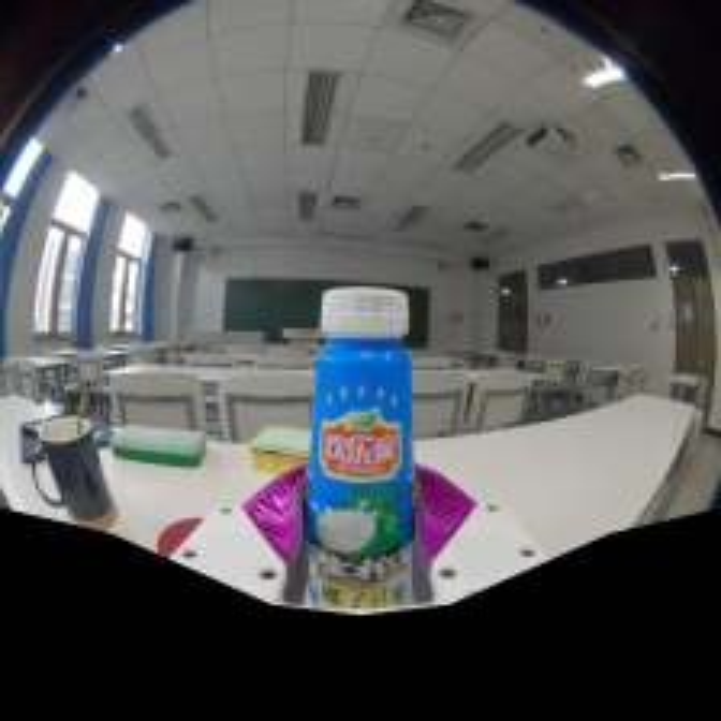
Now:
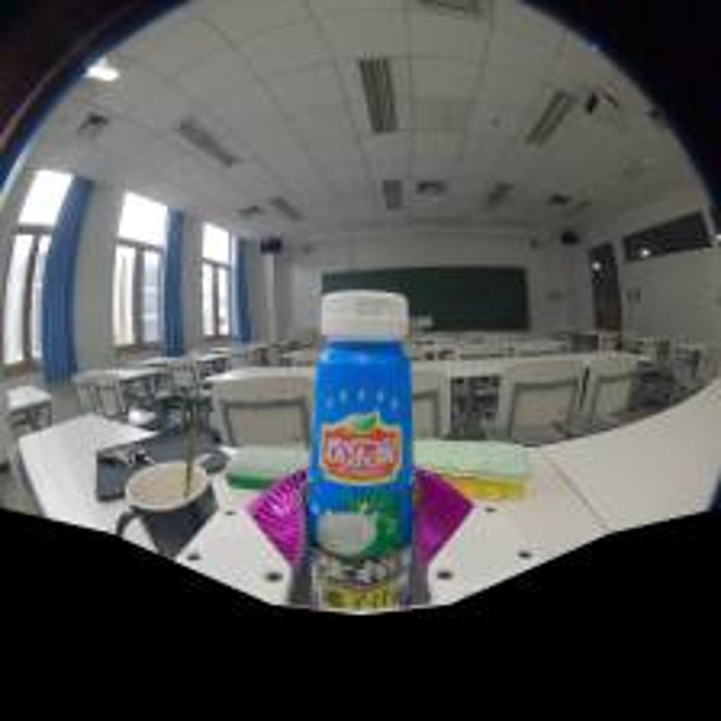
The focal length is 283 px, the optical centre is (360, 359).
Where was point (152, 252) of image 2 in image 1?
[77, 238]
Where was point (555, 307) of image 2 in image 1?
[455, 327]
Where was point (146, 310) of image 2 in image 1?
[63, 298]
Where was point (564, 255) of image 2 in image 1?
[472, 279]
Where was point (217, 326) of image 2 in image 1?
[122, 322]
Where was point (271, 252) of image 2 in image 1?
[182, 251]
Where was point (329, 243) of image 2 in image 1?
[239, 247]
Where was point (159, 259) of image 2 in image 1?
[81, 245]
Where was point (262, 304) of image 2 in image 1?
[166, 303]
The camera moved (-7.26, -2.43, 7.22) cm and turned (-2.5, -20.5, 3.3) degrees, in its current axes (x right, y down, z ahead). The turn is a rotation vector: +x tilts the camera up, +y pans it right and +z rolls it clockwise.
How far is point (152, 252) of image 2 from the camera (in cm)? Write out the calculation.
Same point in image 1: (77, 238)
Lens distortion: too large to triangulate
Depth: about 318.9 cm
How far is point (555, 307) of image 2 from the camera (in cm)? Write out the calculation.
Same point in image 1: (455, 327)
Lens distortion: too large to triangulate
Depth: about 563.1 cm
